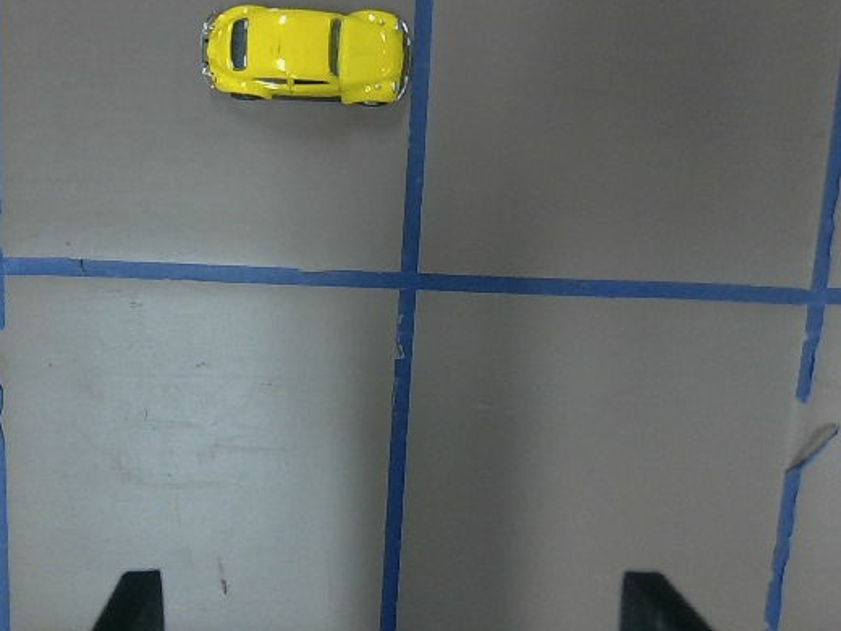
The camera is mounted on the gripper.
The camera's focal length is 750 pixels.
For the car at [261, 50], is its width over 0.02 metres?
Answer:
yes
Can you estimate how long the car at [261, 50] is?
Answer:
0.113 metres
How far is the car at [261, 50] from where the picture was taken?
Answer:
0.392 metres
